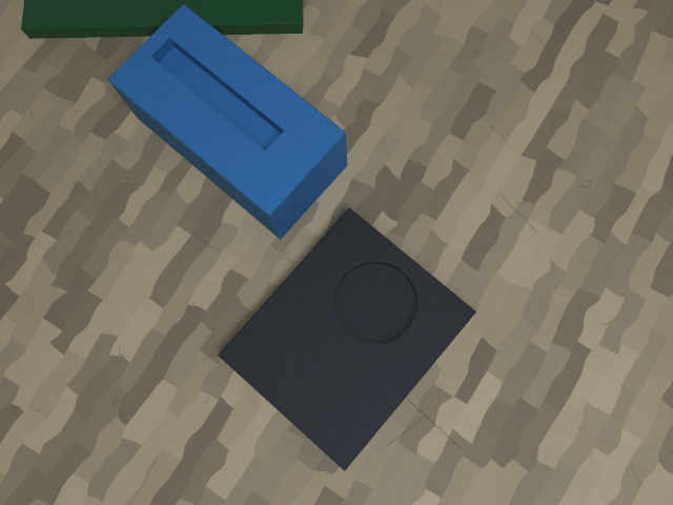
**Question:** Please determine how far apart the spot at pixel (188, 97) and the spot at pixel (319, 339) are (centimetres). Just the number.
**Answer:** 11.1

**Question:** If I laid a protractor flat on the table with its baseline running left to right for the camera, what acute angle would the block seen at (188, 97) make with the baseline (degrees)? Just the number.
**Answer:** 41

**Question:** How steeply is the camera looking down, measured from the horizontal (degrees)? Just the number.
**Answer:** 77

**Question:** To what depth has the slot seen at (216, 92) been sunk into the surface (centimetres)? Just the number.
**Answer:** 0.7

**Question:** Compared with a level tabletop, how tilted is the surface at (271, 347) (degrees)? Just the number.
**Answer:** 0

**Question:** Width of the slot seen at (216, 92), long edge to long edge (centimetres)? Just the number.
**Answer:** 1.1

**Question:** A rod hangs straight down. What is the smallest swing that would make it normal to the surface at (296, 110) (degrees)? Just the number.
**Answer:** 0

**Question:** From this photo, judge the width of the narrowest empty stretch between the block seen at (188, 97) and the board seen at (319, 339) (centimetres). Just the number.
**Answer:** 1.5

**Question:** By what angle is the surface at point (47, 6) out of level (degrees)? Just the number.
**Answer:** 0

